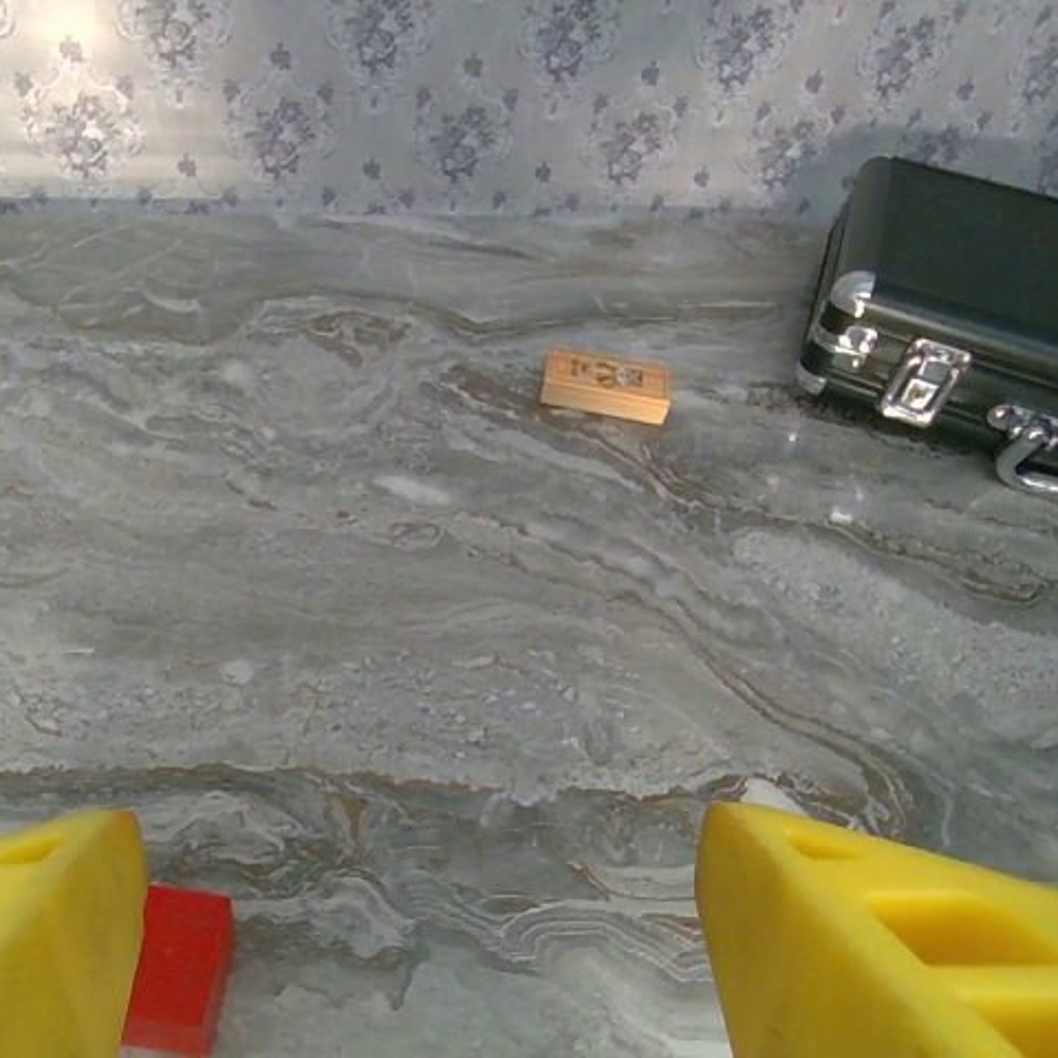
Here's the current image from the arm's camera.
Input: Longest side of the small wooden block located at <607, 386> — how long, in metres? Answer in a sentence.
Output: Lengthwise, the small wooden block located at <607, 386> comes in at around 0.060 metres.
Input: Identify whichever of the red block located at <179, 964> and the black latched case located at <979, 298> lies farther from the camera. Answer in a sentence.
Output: Looking at the red block located at <179, 964> and the black latched case located at <979, 298>, the one further back is the black latched case.
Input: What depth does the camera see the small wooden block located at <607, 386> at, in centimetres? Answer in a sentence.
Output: The small wooden block located at <607, 386> sits 40.8 centimetres from the camera.
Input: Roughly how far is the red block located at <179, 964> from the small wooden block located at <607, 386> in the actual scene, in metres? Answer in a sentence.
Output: The Euclidean distance from the red block located at <179, 964> to the small wooden block located at <607, 386> measures 0.306 metres.
